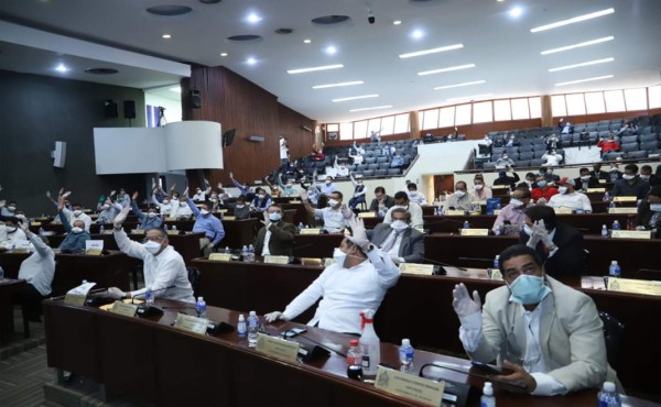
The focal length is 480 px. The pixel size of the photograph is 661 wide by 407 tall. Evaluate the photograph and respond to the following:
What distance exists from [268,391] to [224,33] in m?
11.7

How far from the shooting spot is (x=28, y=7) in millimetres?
9953

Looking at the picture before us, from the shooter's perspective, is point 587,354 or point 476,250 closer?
point 587,354

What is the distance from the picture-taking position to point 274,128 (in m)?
19.2

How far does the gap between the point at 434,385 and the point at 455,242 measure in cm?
398

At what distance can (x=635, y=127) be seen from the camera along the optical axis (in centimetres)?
1441

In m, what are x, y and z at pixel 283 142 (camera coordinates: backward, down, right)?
(-19.77, -2.54, -1.95)

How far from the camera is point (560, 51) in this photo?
15.0 m

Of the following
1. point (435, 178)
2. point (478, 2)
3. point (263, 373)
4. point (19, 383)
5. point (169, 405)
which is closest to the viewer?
point (263, 373)

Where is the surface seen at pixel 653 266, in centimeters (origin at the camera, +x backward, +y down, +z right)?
(-428, 57, 291)

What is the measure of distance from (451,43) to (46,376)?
515 inches

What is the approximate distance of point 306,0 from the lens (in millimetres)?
10211

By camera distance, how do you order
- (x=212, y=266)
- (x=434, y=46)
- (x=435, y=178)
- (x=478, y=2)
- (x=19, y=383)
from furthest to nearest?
1. (x=435, y=178)
2. (x=434, y=46)
3. (x=478, y=2)
4. (x=212, y=266)
5. (x=19, y=383)

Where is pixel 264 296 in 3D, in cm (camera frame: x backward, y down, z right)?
(-446, 87, -61)

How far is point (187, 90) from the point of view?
1535cm

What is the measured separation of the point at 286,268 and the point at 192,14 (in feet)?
28.2

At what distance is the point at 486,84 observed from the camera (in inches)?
747

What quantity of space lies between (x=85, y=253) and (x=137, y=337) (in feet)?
11.3

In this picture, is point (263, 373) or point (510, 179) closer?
point (263, 373)

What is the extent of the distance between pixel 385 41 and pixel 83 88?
9299 mm

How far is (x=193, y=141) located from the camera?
14.5 meters

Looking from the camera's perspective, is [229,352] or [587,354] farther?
[229,352]

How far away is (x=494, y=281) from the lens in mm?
3268
